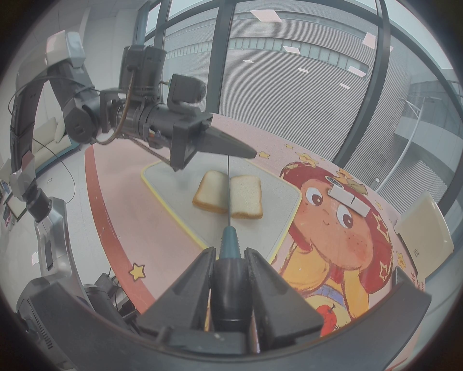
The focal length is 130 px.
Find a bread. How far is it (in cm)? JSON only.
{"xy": [246, 196], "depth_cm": 18.3}
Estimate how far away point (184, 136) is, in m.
0.117
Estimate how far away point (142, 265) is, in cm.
10.3
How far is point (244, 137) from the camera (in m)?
0.395
